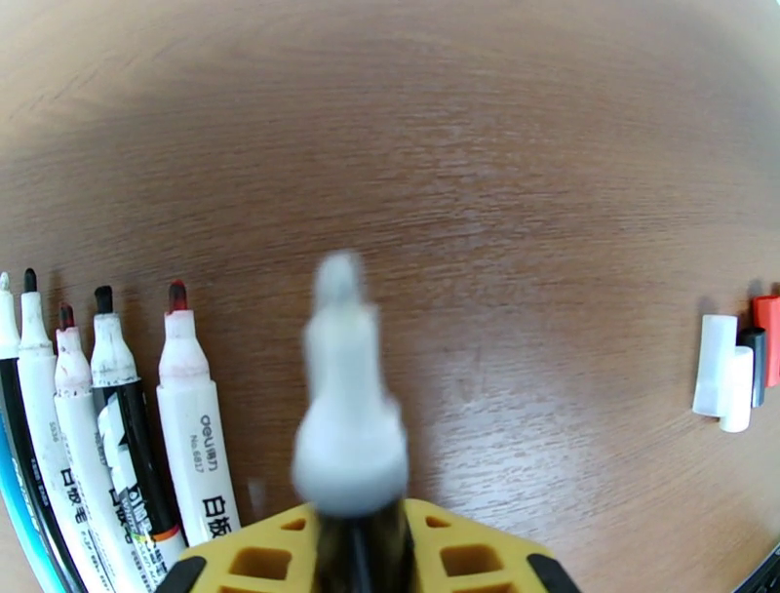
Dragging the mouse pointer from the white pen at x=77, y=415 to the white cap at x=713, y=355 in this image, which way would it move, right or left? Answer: right
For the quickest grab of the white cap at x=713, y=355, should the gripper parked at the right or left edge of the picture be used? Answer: right
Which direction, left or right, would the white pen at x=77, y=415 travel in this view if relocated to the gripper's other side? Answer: right
